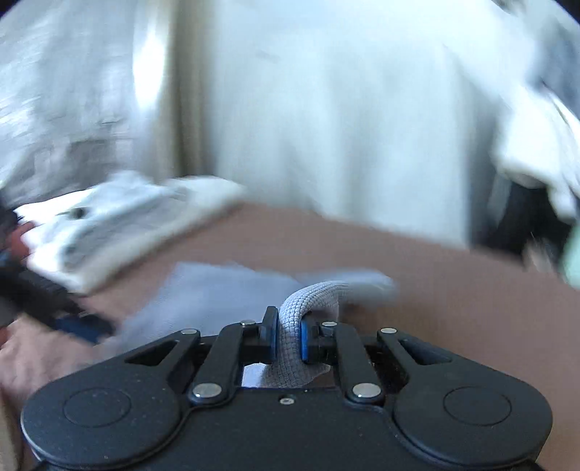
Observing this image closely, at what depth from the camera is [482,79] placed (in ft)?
1.996

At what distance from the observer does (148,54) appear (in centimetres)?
83.4

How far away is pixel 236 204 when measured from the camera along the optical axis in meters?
0.661

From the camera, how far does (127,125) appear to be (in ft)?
3.067

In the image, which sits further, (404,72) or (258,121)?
(258,121)

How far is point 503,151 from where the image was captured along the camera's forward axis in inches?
24.30

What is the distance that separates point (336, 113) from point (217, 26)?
2.906ft

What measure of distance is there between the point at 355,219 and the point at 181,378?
79.5cm

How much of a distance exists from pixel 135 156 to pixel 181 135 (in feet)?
0.766

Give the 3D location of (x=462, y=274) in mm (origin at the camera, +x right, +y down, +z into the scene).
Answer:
(339, 46, 443)

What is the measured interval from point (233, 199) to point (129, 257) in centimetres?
30.3

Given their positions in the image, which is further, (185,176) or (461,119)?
(185,176)

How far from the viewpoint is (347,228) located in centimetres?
59.3

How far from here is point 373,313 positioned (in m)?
0.362

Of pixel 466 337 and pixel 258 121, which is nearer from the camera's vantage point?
pixel 466 337

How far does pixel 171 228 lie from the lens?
0.502 metres

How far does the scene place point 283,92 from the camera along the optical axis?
767 mm

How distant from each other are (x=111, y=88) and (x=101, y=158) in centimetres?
29.9

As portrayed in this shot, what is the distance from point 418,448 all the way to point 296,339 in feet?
0.266

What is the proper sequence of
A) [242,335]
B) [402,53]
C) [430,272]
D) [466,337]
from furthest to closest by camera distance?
[402,53], [430,272], [466,337], [242,335]

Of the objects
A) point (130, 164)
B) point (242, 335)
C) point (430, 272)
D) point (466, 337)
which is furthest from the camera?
point (130, 164)

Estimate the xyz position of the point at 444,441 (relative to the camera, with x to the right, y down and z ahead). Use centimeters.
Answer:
(3.1, 3.7, 3.6)

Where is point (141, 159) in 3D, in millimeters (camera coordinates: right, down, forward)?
(-670, -418, 1078)
